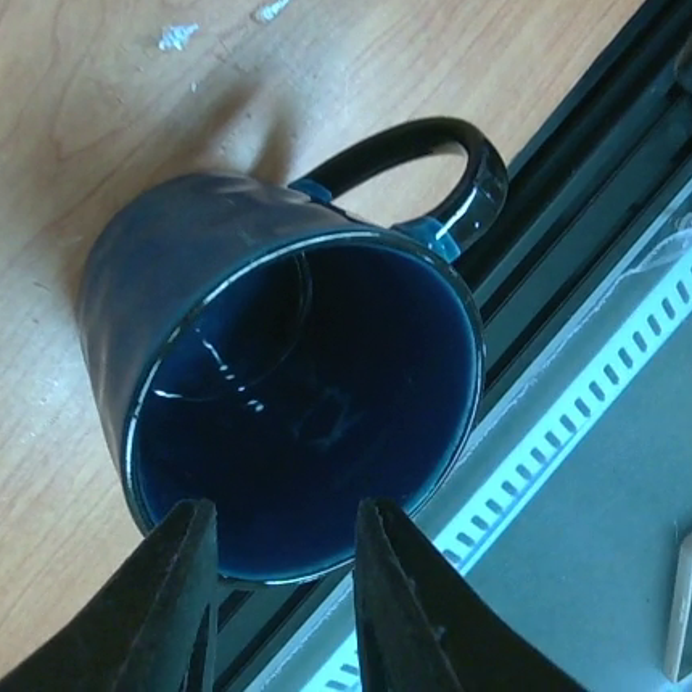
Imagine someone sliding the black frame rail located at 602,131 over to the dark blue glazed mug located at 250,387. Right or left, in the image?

left

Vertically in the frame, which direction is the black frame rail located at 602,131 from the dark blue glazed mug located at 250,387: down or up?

up

